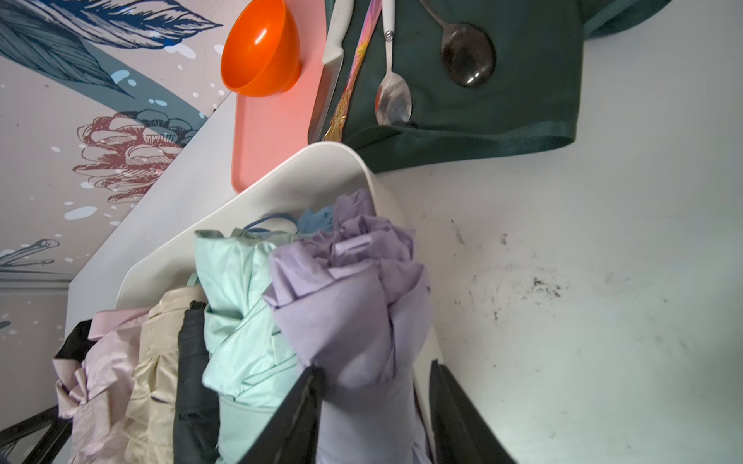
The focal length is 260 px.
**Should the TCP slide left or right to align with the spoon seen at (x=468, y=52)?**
Right, that's it.

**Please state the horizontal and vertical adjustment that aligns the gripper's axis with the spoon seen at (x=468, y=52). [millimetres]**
It's 76 millimetres to the right and 114 millimetres up in the gripper's frame.

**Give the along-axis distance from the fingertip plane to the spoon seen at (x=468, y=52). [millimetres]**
187 millimetres or so.

